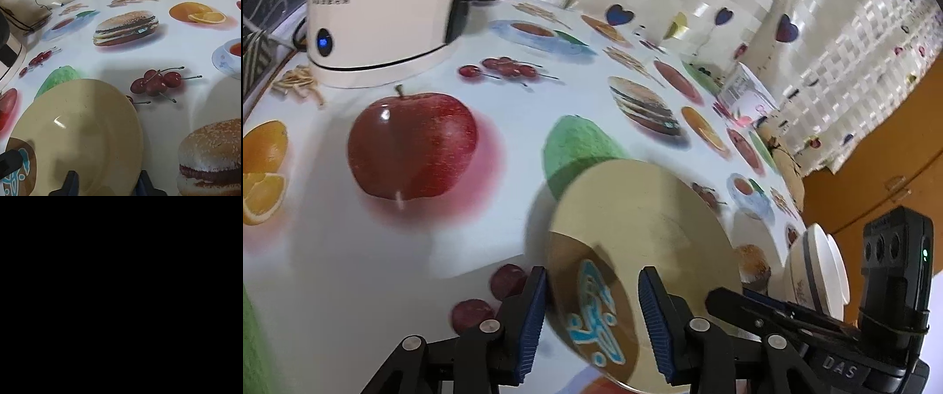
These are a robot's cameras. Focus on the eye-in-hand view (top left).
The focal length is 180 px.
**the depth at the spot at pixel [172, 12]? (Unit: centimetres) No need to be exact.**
~23 centimetres.

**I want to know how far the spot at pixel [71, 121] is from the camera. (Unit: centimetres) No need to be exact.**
~16 centimetres.

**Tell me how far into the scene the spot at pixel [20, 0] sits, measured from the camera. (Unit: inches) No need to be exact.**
~13 inches.

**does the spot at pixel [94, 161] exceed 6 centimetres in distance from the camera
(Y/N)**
Y.

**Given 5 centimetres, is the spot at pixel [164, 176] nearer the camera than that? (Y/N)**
N.

